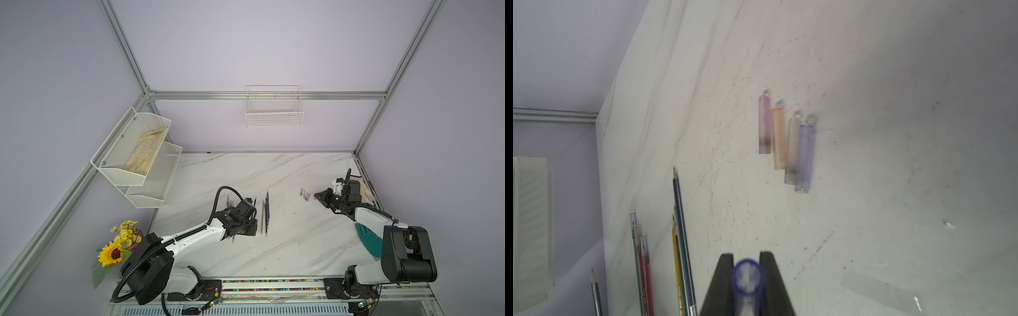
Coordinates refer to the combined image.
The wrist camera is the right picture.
1. Please report the distance between the lens and the blue cap near <748, 280>. Reply in plain English.
Somewhere near 80 mm.
2. Please report the distance between the lens and the point at <968, 271>. Reply in plain English.
Somewhere near 122 mm.
3. Please report the distance between the lens and the point at <967, 198>. Reply in plain English.
Somewhere near 120 mm.
4. Please report the distance between the lens and the point at <702, 212>. Reply in plain English.
Somewhere near 280 mm.
5. Please report the distance between the lens and the point at <543, 113>. Reply in plain English.
Somewhere near 651 mm.
6. Please report the distance between the lens and the point at <664, 233>. Reply in plain English.
Somewhere near 361 mm.
7. The point at <853, 220> is how far from the camera? Reply in plain English.
Around 156 mm.
